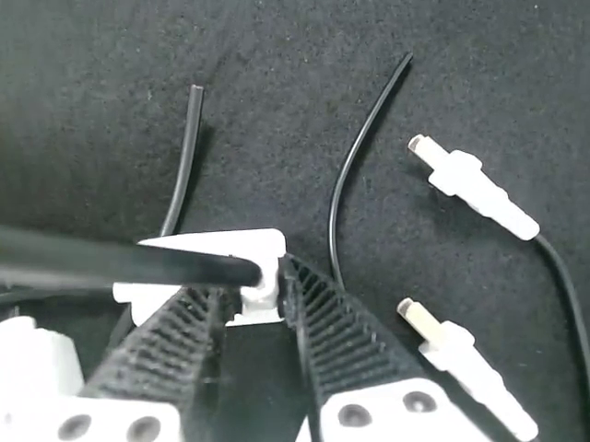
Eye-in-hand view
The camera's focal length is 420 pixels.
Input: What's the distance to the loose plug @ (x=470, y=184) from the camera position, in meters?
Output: 0.14m
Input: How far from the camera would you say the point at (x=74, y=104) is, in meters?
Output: 0.16m
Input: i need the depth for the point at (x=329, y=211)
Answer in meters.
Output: 0.15m
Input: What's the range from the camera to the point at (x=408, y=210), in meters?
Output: 0.15m
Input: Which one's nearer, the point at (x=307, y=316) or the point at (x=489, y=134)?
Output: The point at (x=307, y=316)
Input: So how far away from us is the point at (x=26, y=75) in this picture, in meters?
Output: 0.16m
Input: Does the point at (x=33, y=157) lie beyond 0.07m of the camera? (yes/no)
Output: Yes
